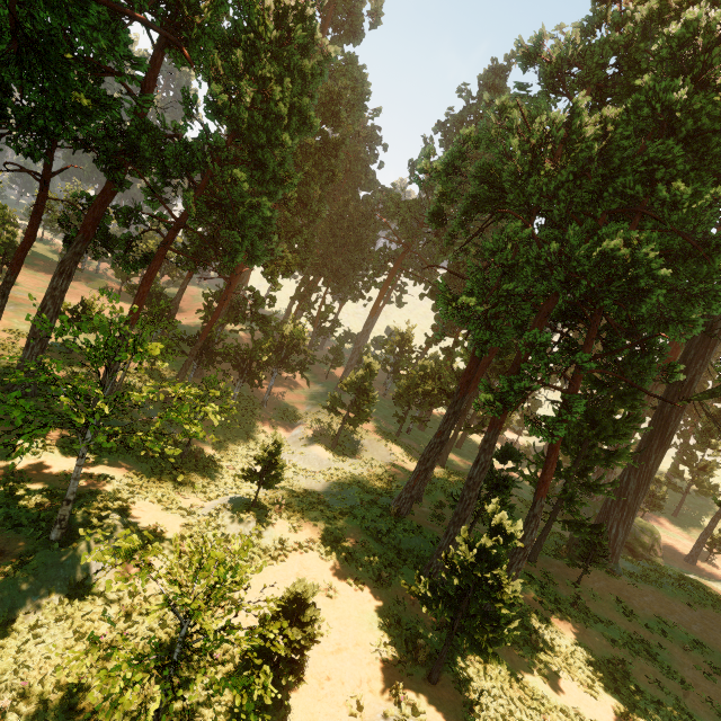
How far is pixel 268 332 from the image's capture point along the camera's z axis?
30.0m

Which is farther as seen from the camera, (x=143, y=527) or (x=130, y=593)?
(x=143, y=527)

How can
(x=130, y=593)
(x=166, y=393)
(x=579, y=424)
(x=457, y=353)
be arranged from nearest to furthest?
1. (x=130, y=593)
2. (x=579, y=424)
3. (x=166, y=393)
4. (x=457, y=353)

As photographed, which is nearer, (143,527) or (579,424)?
(143,527)

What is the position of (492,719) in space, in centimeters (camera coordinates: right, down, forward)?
(411, 1114, 1120)

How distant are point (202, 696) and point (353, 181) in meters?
59.7

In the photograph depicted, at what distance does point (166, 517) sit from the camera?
14711mm

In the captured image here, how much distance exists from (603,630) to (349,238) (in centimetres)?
4639

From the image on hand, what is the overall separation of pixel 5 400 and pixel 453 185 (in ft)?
81.9

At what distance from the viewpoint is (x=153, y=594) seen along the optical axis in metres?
11.4

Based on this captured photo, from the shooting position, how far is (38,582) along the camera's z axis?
10109 mm

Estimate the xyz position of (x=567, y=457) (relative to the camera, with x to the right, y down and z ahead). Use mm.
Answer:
(27220, 12831, 47469)

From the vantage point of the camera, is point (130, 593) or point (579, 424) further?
point (579, 424)

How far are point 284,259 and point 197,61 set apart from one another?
12.2 m

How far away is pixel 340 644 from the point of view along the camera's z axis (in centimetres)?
1202

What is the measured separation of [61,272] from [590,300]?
26.0 metres

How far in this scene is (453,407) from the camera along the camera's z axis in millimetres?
19000

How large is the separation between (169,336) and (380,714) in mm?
41991

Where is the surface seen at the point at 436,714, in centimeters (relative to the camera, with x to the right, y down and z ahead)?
(223, 1038, 1056)

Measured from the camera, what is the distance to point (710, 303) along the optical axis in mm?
11914

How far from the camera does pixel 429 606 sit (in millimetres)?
11008

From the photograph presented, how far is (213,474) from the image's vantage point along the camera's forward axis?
21.3 m

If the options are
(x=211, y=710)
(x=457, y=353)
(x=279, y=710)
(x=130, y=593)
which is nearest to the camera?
(x=211, y=710)
